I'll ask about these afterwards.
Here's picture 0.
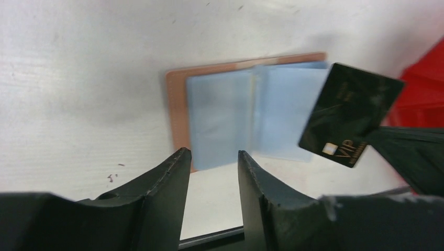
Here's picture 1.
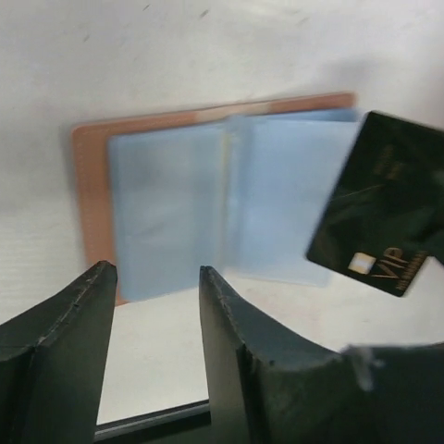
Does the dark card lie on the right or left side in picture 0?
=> right
